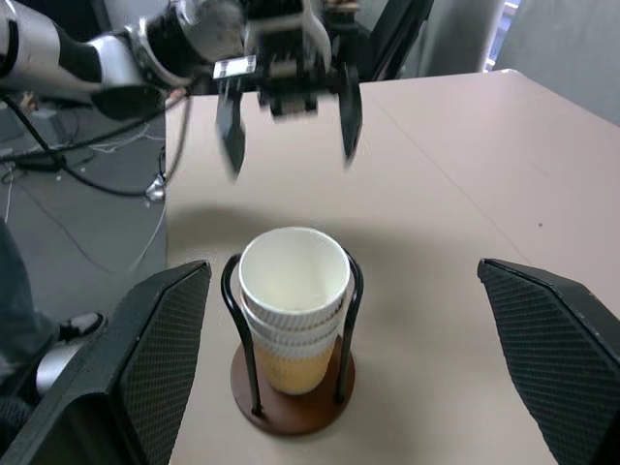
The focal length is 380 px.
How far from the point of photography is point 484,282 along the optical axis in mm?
103

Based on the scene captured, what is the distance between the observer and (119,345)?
0.208 ft

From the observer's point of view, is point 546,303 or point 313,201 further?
point 313,201

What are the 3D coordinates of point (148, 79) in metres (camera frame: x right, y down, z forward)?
(-0.153, -0.152, 0.375)

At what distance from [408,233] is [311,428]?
251 millimetres

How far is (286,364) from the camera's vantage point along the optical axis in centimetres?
25.5

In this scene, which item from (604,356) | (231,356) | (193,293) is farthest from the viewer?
(231,356)

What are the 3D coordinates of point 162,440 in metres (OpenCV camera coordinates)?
(-0.026, 0.038, 0.070)

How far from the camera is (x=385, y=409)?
0.291 m

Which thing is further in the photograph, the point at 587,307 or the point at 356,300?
the point at 356,300

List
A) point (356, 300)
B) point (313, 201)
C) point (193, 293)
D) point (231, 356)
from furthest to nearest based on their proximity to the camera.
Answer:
1. point (313, 201)
2. point (231, 356)
3. point (356, 300)
4. point (193, 293)

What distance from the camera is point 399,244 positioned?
0.432 metres

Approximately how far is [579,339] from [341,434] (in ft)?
0.811

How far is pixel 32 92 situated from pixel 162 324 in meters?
0.378

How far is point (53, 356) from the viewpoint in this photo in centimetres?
44.3

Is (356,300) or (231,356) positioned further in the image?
(231,356)

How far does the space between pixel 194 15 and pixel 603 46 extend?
108.6 cm

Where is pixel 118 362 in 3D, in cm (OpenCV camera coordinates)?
(-2.9, 2.0, 6.0)

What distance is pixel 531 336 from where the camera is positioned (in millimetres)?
81

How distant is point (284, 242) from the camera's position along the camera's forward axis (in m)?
0.254

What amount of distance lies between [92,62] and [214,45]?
118mm

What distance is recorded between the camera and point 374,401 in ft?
0.968

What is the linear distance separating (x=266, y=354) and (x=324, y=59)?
0.214 metres
